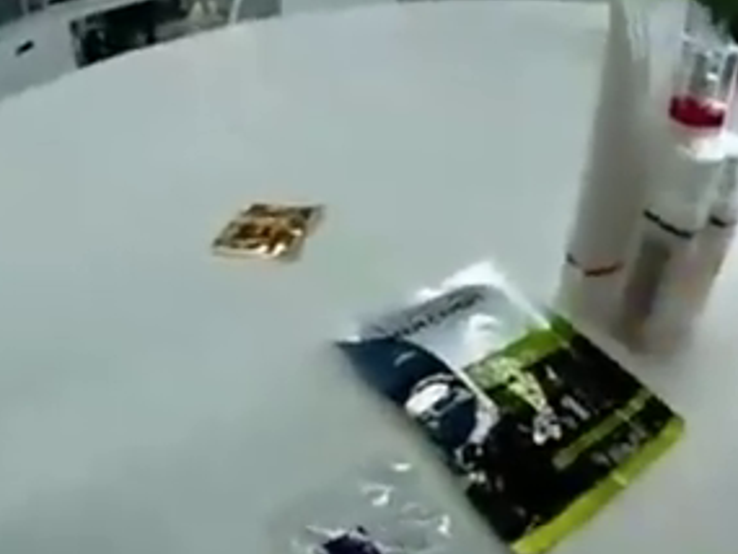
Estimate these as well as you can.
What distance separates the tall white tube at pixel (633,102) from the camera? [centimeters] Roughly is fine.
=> 23
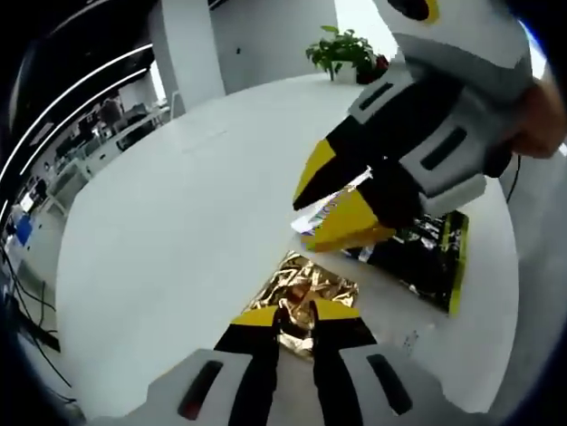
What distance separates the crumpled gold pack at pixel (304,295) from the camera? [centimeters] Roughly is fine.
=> 13
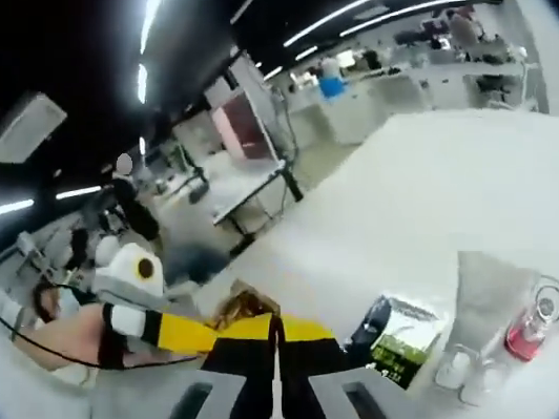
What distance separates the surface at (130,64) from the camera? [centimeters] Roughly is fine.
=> 192
